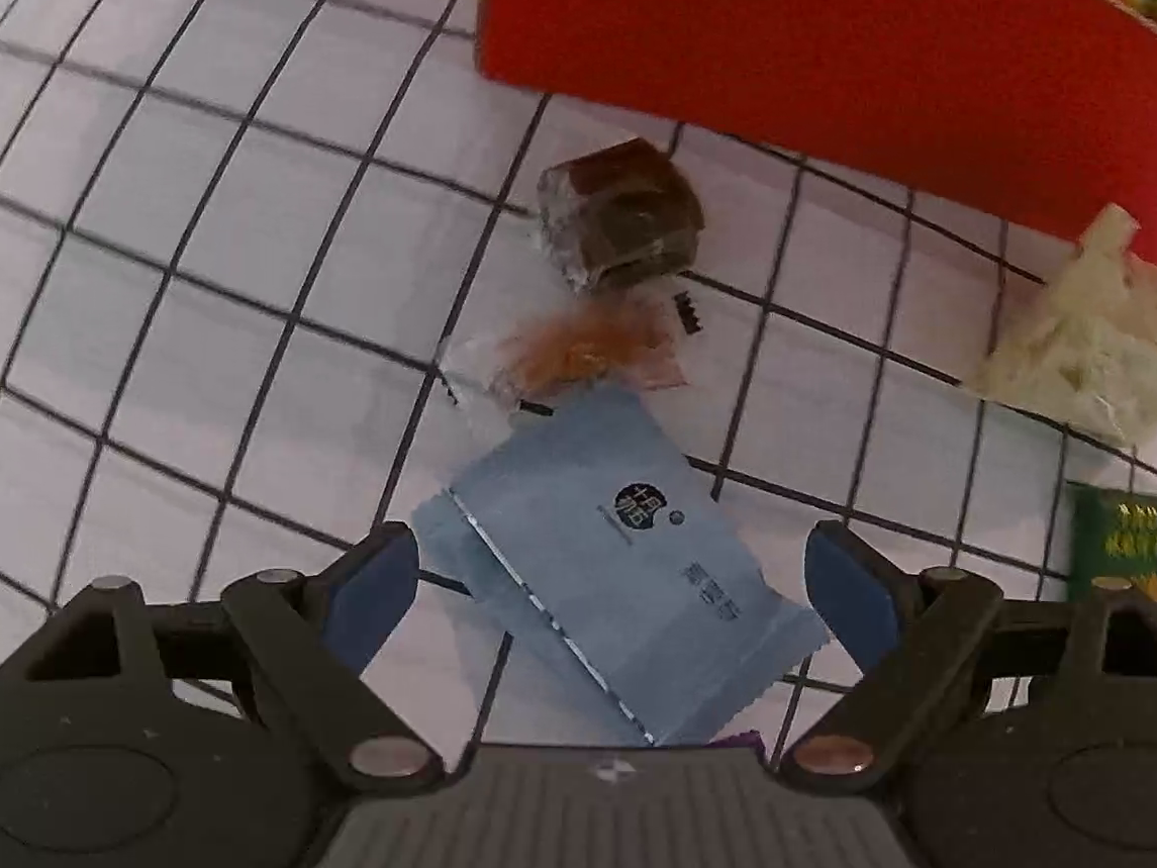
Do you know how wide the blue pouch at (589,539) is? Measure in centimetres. It measures about 5.4 centimetres.
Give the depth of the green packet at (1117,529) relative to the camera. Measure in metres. Somewhere near 0.196 metres.
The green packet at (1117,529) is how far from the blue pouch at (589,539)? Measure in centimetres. Roughly 16.8 centimetres in a straight line.
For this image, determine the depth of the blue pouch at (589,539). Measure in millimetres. Its depth is about 165 millimetres.
